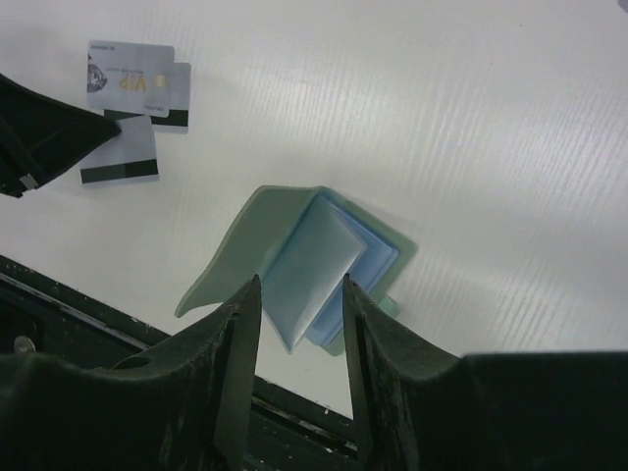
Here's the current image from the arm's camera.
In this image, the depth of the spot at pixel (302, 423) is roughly 31.3 centimeters.
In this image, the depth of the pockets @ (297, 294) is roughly 25.8 centimeters.
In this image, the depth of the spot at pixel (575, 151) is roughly 22.4 centimeters.
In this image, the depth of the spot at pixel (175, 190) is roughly 31.2 centimeters.
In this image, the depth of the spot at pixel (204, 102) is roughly 29.2 centimeters.
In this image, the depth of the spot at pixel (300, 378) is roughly 30.3 centimeters.
